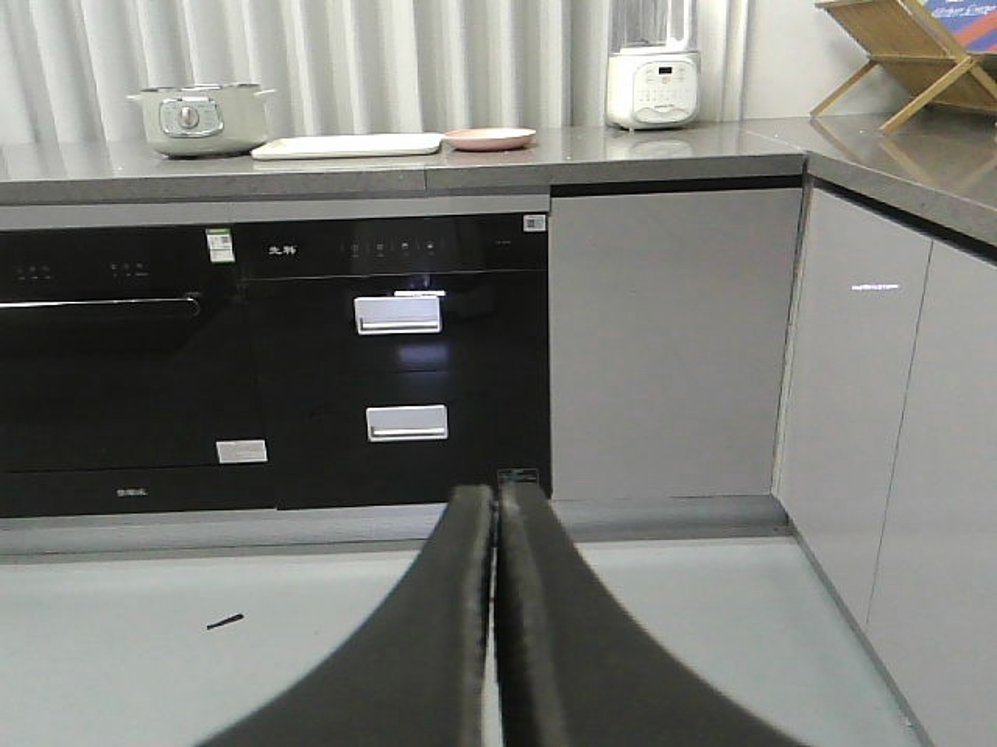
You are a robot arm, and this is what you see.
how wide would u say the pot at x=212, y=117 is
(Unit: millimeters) 145 mm
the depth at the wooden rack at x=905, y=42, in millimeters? 1579 mm
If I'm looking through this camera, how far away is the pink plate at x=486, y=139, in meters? 1.533 m
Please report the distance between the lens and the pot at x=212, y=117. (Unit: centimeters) 153.3 cm
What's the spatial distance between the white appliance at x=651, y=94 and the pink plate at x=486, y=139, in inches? 16.8 in
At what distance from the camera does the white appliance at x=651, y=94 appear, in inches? 67.4 in
